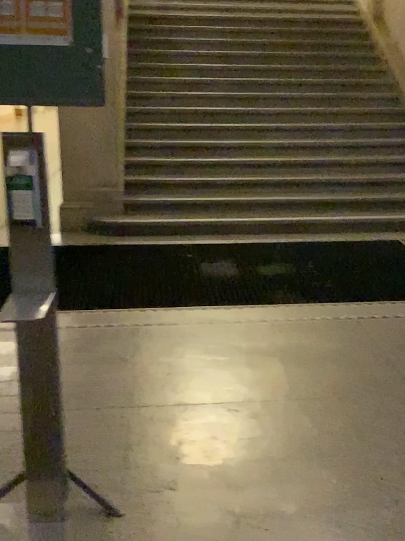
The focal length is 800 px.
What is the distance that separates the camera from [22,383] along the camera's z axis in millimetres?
2860

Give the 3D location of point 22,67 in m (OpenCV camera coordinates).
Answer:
(-0.58, -0.66, 2.67)

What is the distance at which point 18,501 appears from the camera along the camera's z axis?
2.94m

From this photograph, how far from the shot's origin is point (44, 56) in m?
2.68

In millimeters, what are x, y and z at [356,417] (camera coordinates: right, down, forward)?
(701, 668, 3625)

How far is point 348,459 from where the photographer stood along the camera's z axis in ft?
10.6

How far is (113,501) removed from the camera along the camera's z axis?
2949 millimetres

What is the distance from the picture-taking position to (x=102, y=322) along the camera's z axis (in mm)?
4989

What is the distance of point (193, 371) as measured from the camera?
4.20m

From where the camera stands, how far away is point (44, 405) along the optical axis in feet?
9.27

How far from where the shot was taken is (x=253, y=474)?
313 cm
